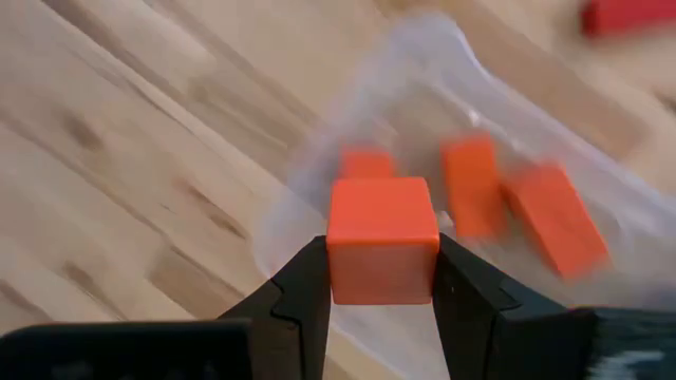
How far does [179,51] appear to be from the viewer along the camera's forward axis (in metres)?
0.238

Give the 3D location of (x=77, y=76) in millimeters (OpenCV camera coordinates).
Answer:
(-199, -85, 252)

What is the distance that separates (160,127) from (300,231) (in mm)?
128

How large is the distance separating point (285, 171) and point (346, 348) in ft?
0.455

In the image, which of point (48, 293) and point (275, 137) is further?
point (48, 293)

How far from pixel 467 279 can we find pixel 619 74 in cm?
20.7

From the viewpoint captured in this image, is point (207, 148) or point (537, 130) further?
point (207, 148)

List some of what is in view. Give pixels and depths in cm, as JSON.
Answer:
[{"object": "small orange cube block", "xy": [381, 240], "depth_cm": 9.2}]

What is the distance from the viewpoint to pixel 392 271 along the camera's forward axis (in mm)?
96

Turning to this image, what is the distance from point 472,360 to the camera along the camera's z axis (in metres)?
0.070

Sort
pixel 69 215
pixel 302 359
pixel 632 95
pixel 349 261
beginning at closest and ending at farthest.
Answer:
pixel 302 359 < pixel 349 261 < pixel 632 95 < pixel 69 215

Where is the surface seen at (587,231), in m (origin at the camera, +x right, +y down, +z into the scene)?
(0.130, 0.022, 0.182)

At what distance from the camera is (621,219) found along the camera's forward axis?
0.211 m

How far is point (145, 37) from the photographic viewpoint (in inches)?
9.46

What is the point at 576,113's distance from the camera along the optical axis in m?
0.208

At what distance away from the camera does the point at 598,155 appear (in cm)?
20.9

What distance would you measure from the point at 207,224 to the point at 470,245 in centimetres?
18.8

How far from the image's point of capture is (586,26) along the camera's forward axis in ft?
0.645
